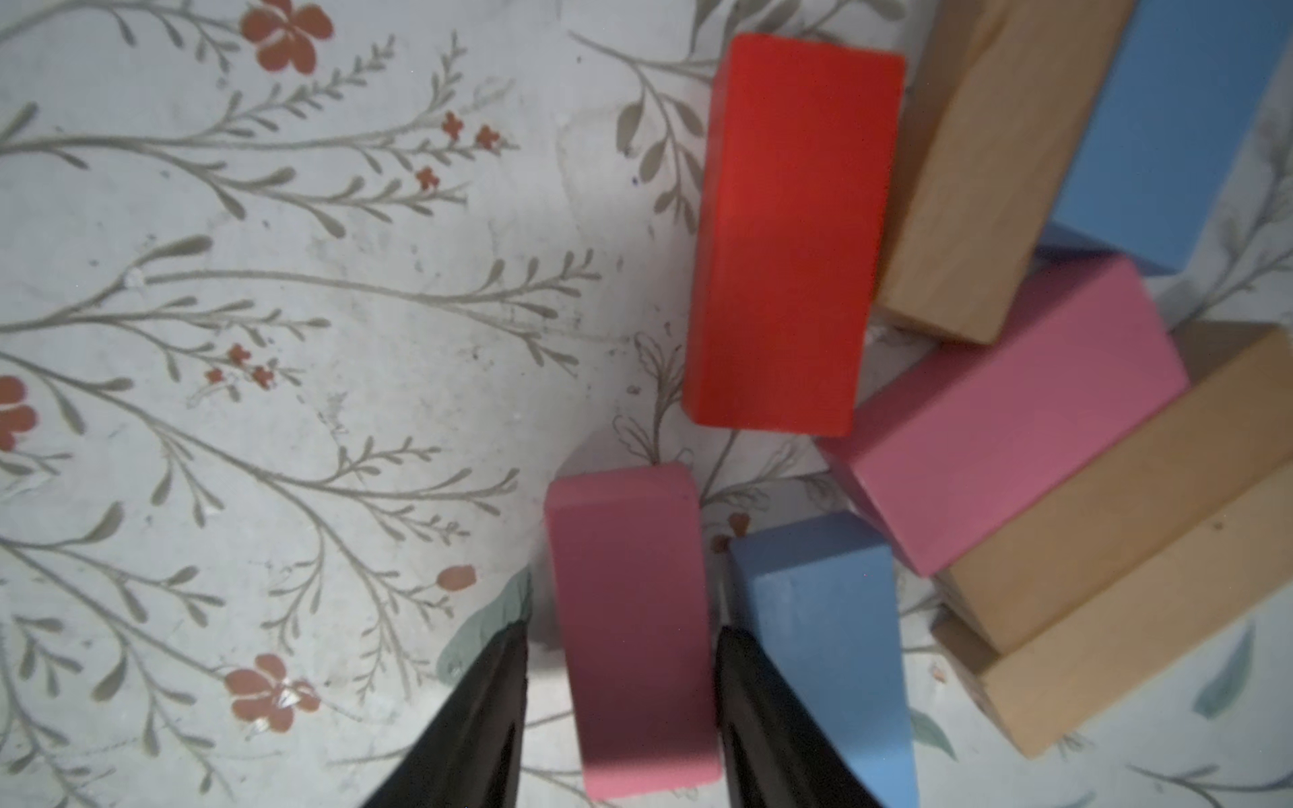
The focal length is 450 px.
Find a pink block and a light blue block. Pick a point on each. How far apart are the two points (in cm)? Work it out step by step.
Pink block: at (621, 517), depth ≈ 8.3 cm
Light blue block: at (815, 598), depth ≈ 8.9 cm
Gap across the image ≈ 4.1 cm
Depth gap = 8.9 − 8.3 = 0.6 cm
Total distance = √(gap across the image² + depth gap²) = √(4.1² + 0.6²) = 4.1 cm
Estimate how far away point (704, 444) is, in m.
0.098
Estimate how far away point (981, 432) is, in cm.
8.5
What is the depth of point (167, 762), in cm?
10.3
